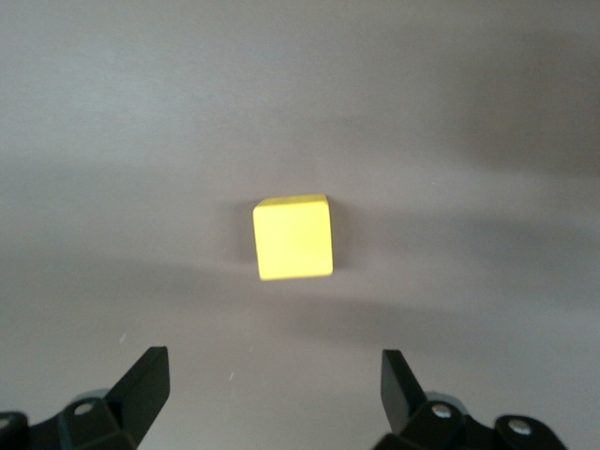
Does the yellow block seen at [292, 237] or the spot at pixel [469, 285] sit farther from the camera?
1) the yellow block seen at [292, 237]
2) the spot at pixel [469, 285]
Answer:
2) the spot at pixel [469, 285]
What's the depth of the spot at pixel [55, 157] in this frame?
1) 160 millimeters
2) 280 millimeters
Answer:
2) 280 millimeters
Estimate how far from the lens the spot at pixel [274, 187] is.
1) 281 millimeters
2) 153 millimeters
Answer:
1) 281 millimeters
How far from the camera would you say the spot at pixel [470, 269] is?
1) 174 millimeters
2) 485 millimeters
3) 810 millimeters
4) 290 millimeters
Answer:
4) 290 millimeters
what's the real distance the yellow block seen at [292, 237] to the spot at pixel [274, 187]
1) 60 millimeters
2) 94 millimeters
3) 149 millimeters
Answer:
1) 60 millimeters
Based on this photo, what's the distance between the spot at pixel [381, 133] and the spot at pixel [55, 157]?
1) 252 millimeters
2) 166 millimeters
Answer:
1) 252 millimeters
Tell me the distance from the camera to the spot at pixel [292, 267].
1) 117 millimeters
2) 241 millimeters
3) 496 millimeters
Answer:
2) 241 millimeters
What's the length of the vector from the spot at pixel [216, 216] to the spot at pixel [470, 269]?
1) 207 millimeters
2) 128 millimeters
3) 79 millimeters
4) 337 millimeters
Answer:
1) 207 millimeters
